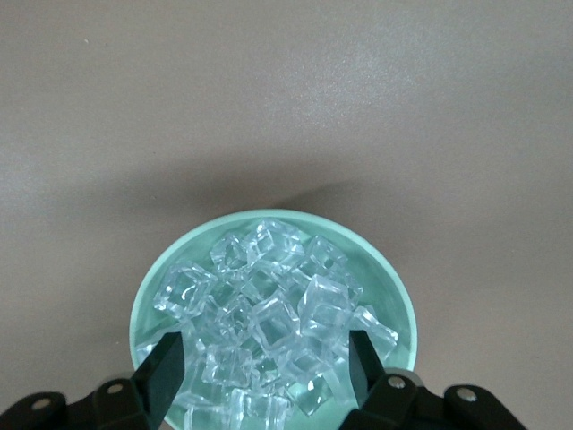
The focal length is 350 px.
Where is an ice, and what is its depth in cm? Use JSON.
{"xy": [185, 286], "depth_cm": 17.4}
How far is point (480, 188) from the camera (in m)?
0.194
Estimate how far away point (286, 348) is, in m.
0.178
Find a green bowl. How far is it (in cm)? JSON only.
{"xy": [385, 290], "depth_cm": 17.0}
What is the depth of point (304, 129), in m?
0.189
